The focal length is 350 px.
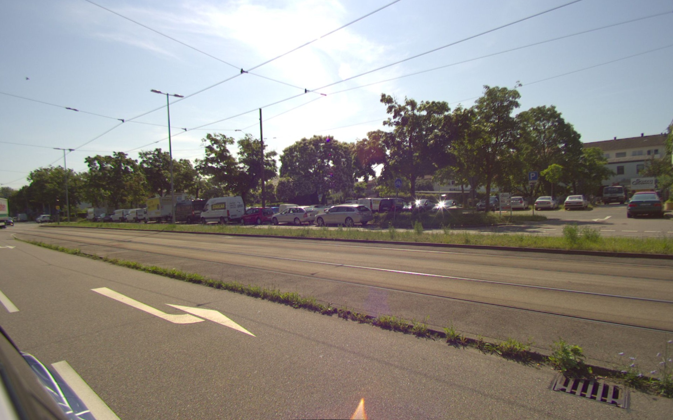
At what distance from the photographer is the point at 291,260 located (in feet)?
32.7

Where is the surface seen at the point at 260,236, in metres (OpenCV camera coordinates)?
(-3.50, 1.32, 17.40)

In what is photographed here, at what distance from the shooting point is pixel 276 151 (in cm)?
3563

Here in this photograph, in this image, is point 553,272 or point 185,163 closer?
point 553,272

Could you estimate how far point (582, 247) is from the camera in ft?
28.9

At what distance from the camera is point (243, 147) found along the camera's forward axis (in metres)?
37.6

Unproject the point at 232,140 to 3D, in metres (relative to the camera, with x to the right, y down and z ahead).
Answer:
(-10.69, -7.18, 38.01)

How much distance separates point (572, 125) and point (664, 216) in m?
30.3

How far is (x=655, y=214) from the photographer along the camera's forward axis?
66.4 ft

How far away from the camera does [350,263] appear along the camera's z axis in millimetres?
9024

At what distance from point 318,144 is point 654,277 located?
57297mm

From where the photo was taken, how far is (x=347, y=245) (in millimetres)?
12818

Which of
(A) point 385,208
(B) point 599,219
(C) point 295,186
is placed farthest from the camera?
(C) point 295,186

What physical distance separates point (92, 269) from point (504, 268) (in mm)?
10916

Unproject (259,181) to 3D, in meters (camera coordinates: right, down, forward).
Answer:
(-8.01, -3.02, 39.27)

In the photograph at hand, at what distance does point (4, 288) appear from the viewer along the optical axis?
749 cm

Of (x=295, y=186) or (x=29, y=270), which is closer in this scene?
(x=29, y=270)

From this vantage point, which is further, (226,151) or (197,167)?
(226,151)

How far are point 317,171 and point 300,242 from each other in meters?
50.5

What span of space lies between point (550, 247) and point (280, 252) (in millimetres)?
8046

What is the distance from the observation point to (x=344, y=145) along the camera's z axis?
6380cm

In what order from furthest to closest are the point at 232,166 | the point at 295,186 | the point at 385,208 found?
1. the point at 295,186
2. the point at 232,166
3. the point at 385,208

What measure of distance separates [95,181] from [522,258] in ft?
228
